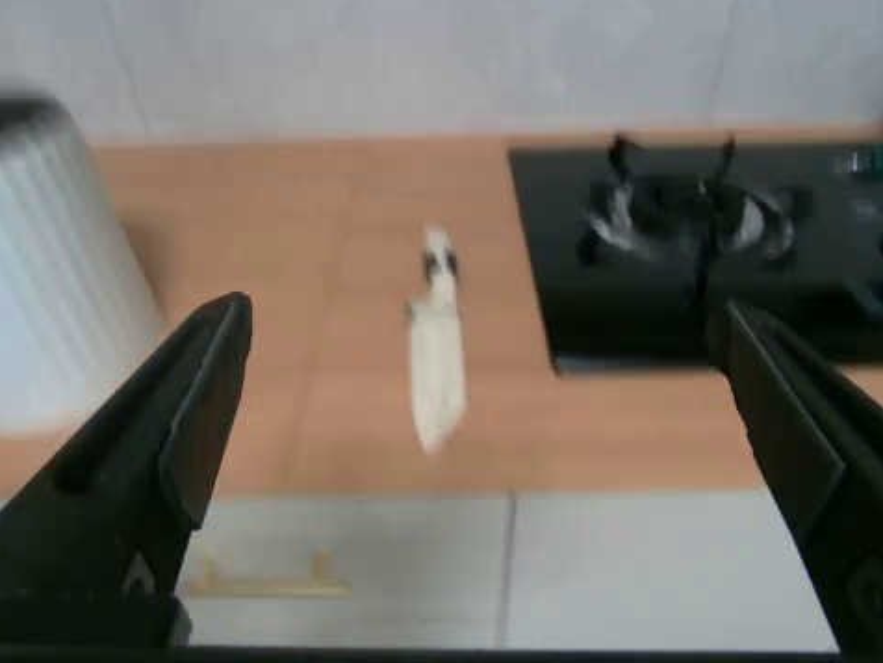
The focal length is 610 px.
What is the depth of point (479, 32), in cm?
75.5
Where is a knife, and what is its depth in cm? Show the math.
Position in the image: (435, 327)
Opposite edges: (411, 342), (460, 338)
Apparent size = √((460 − 411)² + (342 − 338)²) = 49 px
Real size ≈ 4.0 cm
Depth = focal length × real size ÷ apparent size = 610 × 4.0 ÷ 49 = 49.8 cm
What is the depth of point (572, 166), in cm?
72.1
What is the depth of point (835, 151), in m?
0.747
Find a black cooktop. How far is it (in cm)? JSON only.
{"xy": [629, 290], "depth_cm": 54.2}
